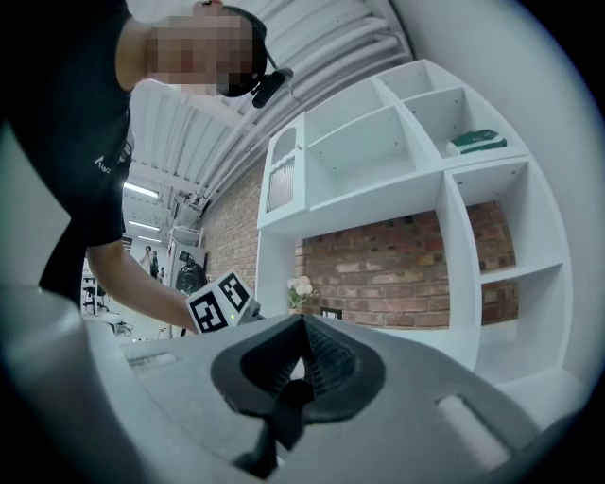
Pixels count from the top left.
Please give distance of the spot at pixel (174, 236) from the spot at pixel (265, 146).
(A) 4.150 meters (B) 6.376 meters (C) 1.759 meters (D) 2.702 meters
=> (D) 2.702 meters
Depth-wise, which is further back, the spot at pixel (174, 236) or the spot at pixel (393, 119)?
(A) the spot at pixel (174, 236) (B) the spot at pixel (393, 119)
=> (A) the spot at pixel (174, 236)
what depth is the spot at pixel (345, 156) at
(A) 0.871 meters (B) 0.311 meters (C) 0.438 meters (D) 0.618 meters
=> (D) 0.618 meters
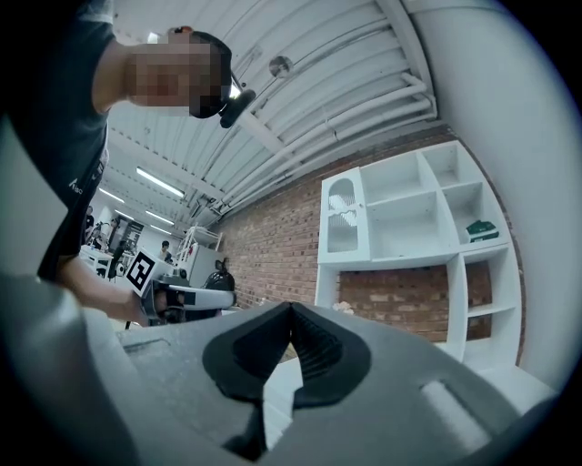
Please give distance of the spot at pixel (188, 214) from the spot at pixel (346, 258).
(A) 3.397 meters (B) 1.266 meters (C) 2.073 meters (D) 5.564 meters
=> (D) 5.564 meters
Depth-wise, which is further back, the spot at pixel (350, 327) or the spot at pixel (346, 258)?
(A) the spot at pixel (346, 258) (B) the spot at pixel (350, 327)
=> (A) the spot at pixel (346, 258)
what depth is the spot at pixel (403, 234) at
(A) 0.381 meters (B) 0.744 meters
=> (B) 0.744 meters
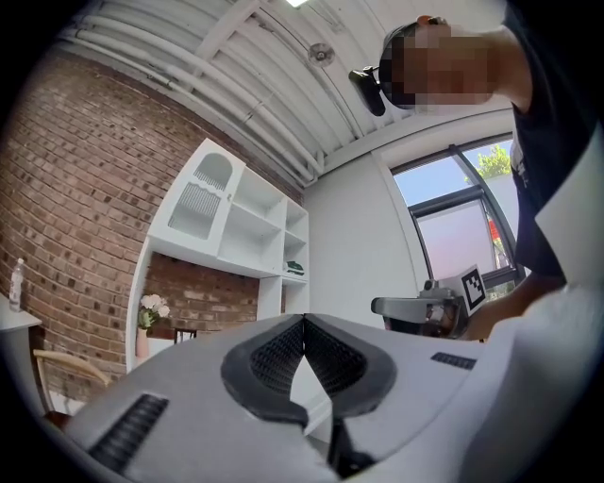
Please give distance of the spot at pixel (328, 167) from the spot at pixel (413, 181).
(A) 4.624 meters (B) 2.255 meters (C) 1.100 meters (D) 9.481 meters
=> (C) 1.100 meters
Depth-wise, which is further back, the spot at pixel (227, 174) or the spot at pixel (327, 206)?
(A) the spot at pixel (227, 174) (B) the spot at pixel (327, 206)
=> (B) the spot at pixel (327, 206)
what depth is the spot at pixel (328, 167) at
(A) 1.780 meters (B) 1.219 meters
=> (A) 1.780 meters
